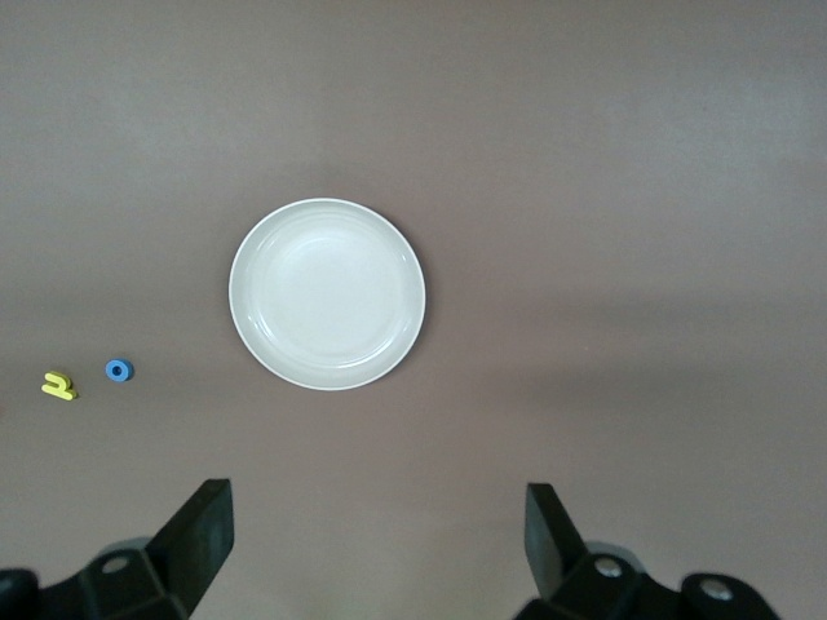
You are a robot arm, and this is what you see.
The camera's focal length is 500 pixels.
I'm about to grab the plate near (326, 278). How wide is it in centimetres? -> 20 centimetres
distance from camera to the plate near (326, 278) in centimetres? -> 52 centimetres
